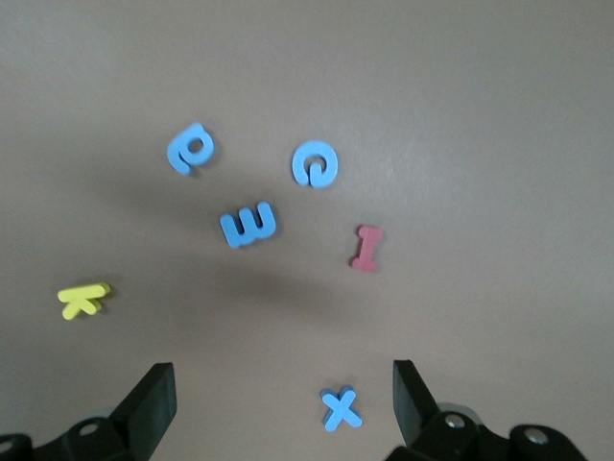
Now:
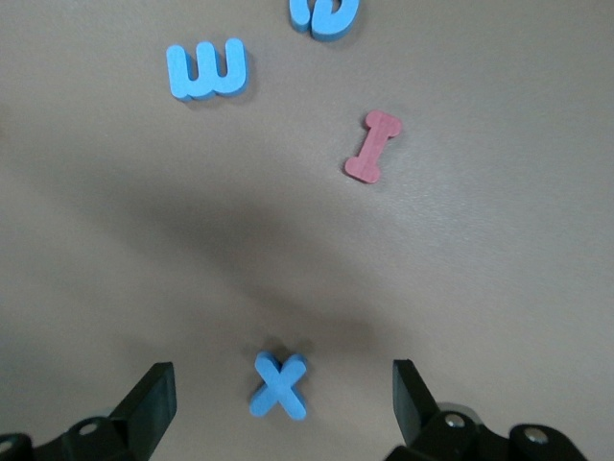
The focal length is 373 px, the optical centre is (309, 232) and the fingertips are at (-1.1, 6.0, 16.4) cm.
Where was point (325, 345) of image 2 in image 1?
[365, 376]
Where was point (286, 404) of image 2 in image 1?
[348, 419]
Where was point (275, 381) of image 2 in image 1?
[338, 406]
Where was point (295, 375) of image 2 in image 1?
[349, 399]
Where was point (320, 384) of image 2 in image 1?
[368, 401]
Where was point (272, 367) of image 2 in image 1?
[334, 398]
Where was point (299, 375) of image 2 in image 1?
[352, 399]
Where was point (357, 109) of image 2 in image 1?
[350, 227]
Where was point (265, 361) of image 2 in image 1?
[328, 395]
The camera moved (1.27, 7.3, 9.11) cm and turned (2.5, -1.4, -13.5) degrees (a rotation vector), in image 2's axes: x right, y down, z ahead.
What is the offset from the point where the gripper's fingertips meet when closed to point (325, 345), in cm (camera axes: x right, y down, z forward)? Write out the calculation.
Match in image 1: (365, 376)
Lens distortion: small
With the camera's turn undone = (365, 376) rotated by (-2.5, 1.4, 13.5) degrees = (337, 406)
Shift in y = 406 - 345 = 61 px
Pixels from centre = 406 - 232 = 174 px
Depth = (focal length × move down - pixels from centre × move ahead) / shift = (373 × 7.3 - 174 × 9.11) / 61 = (2722.9 - 1585.14) / 61 = 1137.76 / 61 = 18.7 cm
Right of the camera = (x - centre x) × depth / focal length = (325 - 309) × 18.7 / 373 = 0.8 cm
Down from the camera = (y - centre y) × depth / focal length = (345 - 232) × 18.7 / 373 = 5.7 cm
Offset = (right, down, depth) - fingertips = (0.8, 5.7, 18.7) - (-1.1, 6.0, 16.4) = (1.9, -0.3, 2.3) cm
If I closed now, would that point be between the fingertips? no
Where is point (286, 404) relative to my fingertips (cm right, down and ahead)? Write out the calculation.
Match in image 1: (348, 419)
Lens distortion: small
With the camera's turn undone = (348, 419) rotated by (-2.5, 1.4, 13.5) degrees = (310, 445)
Shift in y = 445 - 404 = 41 px
Pixels from centre = 445 - 232 = 213 px
Depth = (focal length × move down - pixels from centre × move ahead) / shift = (373 × 7.3 - 213 × 9.11) / 41 = (2722.9 - 1940.43) / 41 = 782.47 / 41 = 19.1 cm
Right of the camera = (x - centre x) × depth / focal length = (286 - 309) × 19.1 / 373 = -1.2 cm
Down from the camera = (y - centre y) × depth / focal length = (404 - 232) × 19.1 / 373 = 8.8 cm
Offset = (right, down, depth) - fingertips = (-1.2, 8.8, 19.1) - (-1.1, 6.0, 16.4) = (-0.1, 2.8, 2.7) cm
If I closed now, would that point be between the fingertips? no
